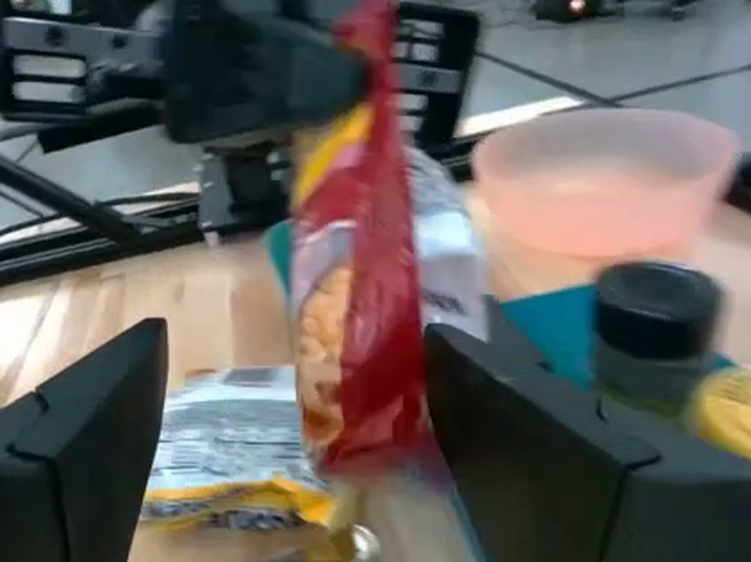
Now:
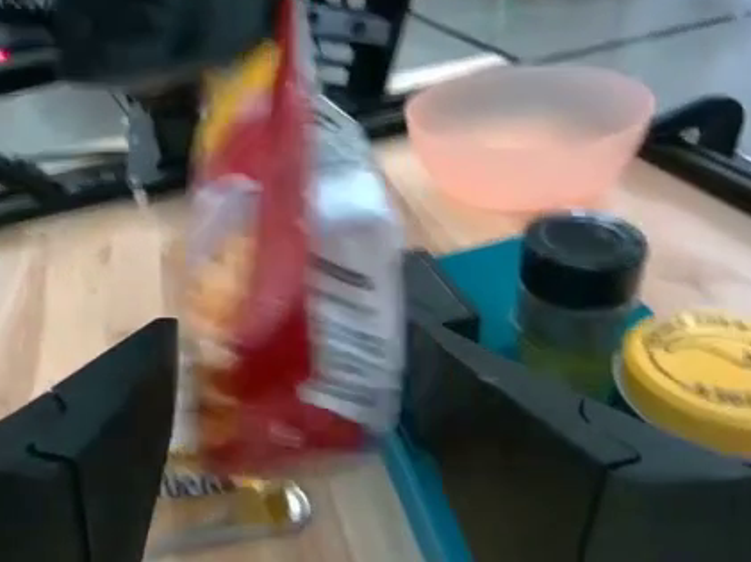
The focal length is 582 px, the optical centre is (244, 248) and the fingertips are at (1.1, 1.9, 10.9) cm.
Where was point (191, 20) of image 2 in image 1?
[285, 85]
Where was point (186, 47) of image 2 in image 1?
[280, 108]
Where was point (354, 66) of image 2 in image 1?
[425, 113]
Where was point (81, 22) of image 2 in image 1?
[183, 89]
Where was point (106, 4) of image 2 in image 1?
[206, 73]
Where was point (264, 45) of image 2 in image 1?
[358, 106]
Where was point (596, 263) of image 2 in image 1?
[669, 312]
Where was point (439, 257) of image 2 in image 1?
[506, 303]
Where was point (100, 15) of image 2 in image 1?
[201, 82]
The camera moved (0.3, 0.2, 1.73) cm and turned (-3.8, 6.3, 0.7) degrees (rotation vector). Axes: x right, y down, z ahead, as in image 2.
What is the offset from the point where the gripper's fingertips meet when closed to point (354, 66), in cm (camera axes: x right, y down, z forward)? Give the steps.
Match in image 1: (425, 113)
Lens distortion: small
With the camera's turn undone = (425, 113) rotated by (3.8, -6.3, -0.7) degrees = (358, 74)
Parallax in y = 74 - 66 = 8 px, too small to triangulate
Depth by eye ≈ 22.5 cm
Right of the camera = (x - centre x) * depth / focal length = (354 - 244) * 22.5 / 582 = 4.3 cm
Down from the camera = (y - centre y) * depth / focal length = (66 - 248) * 22.5 / 582 = -7.0 cm
From the fingertips = (right, down, depth) - fingertips = (4.3, -7.0, 22.5) - (1.1, 1.9, 10.9) = (3.2, -8.9, 11.6) cm
Between the fingers? no
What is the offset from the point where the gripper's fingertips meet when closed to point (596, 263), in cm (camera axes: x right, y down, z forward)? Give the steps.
Match in image 1: (669, 312)
Lens distortion: small
With the camera's turn undone = (669, 312) rotated by (3.8, -6.3, -0.7) degrees = (577, 266)
Parallax in x = 577 - 596 = -19 px
Pixels from centre = 577 - 244 = 333 px
Depth = (focal length * move right - pixels from centre * move ahead) / parallax = (582 * 0.3 - 333 * 1.73) / (-19) = (174.6 - 576.09) / (-19) = -401.49 / (-19) = 21.1 cm
Right of the camera = (x - centre x) * depth / focal length = (596 - 244) * 21.1 / 582 = 12.8 cm
Down from the camera = (y - centre y) * depth / focal length = (263 - 248) * 21.1 / 582 = 0.5 cm
From the fingertips = (right, down, depth) - fingertips = (12.8, 0.5, 21.1) - (1.1, 1.9, 10.9) = (11.7, -1.4, 10.2) cm
Between the fingers? no
